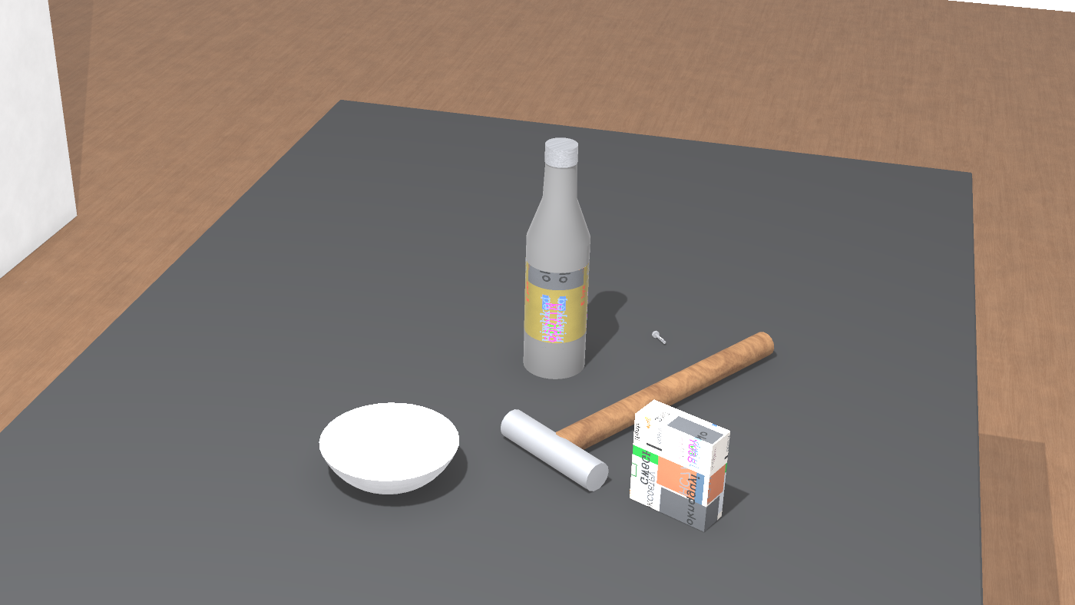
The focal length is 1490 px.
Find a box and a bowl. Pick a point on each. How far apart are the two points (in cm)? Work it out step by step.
Box: pixel (679, 464), depth ≈ 121.9 cm
Bowl: pixel (389, 447), depth ≈ 131.7 cm
Difference in the image plane ≈ 24.6 cm
Depth difference = 131.7 - 121.9 = 9.8 cm
Straight-line distance = √(difference in the image plane² + depth difference²) = √(24.6² + 9.8²) = 26.5 cm
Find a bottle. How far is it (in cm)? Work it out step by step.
Location: (557, 271)
Edges: (554, 378), (561, 138)
Size in the image = √((561 - 554)² + (378 - 138)²) = 240 px
Physical size ≈ 23.7 cm
Distance from the camera = focal length × physical size / size in the image = 1490 × 23.7 / 240 = 147.1 cm
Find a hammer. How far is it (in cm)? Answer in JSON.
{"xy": [622, 412], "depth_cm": 134.4}
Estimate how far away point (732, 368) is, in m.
1.434
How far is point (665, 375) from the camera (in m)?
1.446
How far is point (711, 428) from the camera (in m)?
1.209
